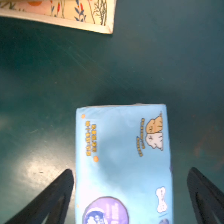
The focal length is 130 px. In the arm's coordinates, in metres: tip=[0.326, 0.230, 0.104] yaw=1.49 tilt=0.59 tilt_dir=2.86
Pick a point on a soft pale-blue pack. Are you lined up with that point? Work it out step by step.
Soft pale-blue pack: at (123, 155)
Going straight down, the gripper lands at: (124, 169)
Gap right in the image: about -0.002 m
Gap up in the image: about 0.012 m
Image right, in the arm's axes = (cos(yaw), sin(yaw)) = (cos(1.49), sin(1.49)) = (0.081, 0.997)
Image up, in the arm's axes = (-sin(yaw), cos(yaw)) = (-0.997, 0.081)
Move = gap right * image right + gap up * image up = -0.002 * (0.081, 0.997) + 0.012 * (-0.997, 0.081) = (-0.012, -0.001) m
Target = tip + move = (0.326, 0.230) + (-0.012, -0.001) = (0.314, 0.229) m
Length of the move = sqrt((-0.012)^2 + (-0.001)^2) = 0.012 m
Lined up (within 0.02 m)? 0.012 < 0.02, so yes
